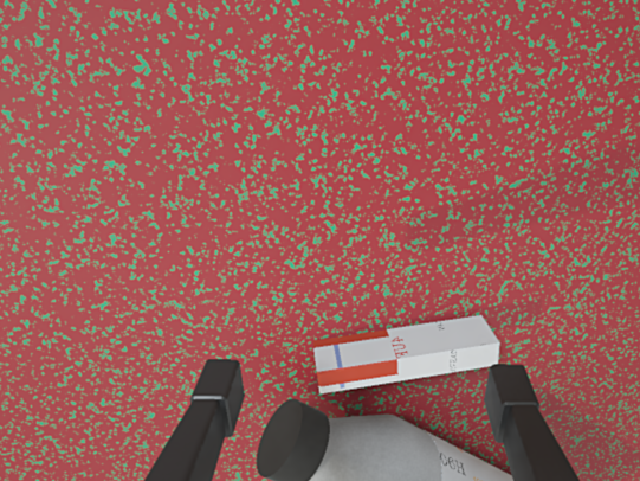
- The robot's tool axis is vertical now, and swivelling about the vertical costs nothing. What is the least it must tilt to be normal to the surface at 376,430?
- 85 deg
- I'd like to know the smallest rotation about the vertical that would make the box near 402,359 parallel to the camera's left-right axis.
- 6 deg
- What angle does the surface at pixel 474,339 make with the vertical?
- 0 deg
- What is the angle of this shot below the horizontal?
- 64 deg
